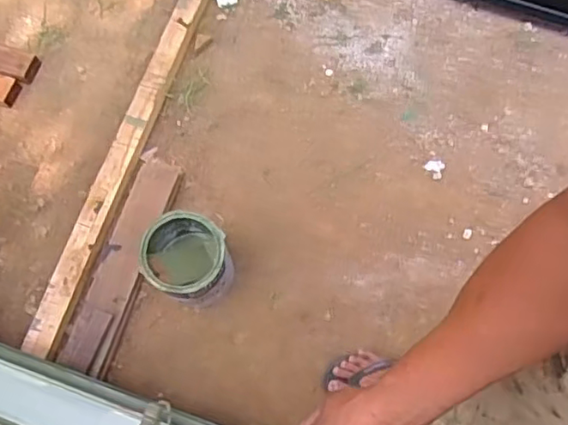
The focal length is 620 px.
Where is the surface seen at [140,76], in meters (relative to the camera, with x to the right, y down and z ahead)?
(-0.365, -0.345, 1.575)

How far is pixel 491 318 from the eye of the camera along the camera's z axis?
0.450 meters

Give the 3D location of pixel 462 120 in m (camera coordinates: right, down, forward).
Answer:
(0.427, -0.220, 1.473)

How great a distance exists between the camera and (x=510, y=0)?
151.1 cm

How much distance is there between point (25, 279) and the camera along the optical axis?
4.648ft

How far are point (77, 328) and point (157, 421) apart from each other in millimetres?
385

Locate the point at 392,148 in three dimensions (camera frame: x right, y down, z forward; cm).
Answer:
(25.4, -14.9, 144.1)

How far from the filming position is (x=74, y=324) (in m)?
1.336

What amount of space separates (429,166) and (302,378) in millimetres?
563

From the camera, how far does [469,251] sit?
1356 mm

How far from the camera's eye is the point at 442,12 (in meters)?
1.559

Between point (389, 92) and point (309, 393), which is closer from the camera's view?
point (309, 393)

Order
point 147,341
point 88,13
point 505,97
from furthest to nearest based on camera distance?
1. point 88,13
2. point 505,97
3. point 147,341

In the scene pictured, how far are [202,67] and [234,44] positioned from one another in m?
0.114

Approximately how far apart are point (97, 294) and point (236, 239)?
0.327m

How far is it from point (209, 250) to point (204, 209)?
0.492 feet

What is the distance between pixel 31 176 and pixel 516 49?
123.1 cm

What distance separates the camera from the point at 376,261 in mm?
1365

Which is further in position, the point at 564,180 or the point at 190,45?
the point at 190,45

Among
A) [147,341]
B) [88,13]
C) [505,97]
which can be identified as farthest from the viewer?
[88,13]

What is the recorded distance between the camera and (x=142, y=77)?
1540 mm

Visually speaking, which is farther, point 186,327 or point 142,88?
point 142,88

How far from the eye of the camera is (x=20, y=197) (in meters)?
1.487
